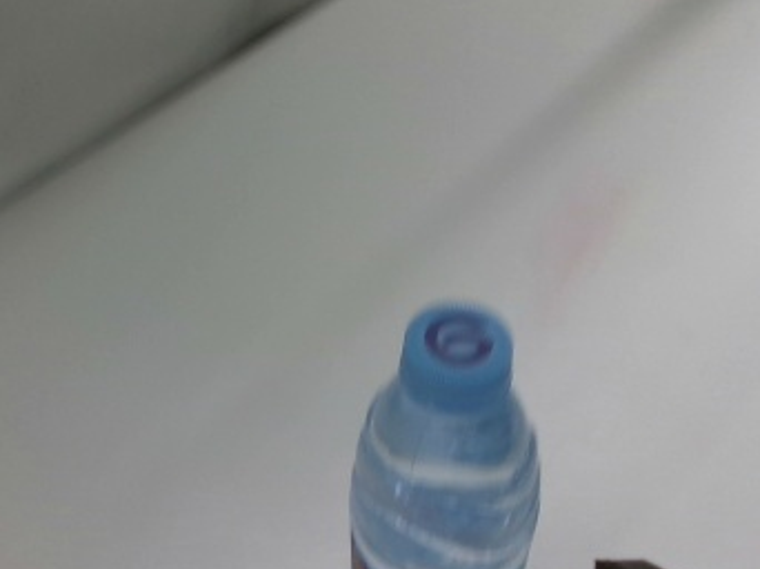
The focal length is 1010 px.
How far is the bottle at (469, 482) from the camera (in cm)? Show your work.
Real span ≈ 6.1 cm
Edge pixels: (352, 482), (538, 482)
Span in the image = 538 - 352 = 186 px
Distance from the camera = focal length · real span / span in the image = 1010 · 6.1 / 186 = 33.1 cm
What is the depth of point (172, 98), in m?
0.619
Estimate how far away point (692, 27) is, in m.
0.599
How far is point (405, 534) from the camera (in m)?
0.321
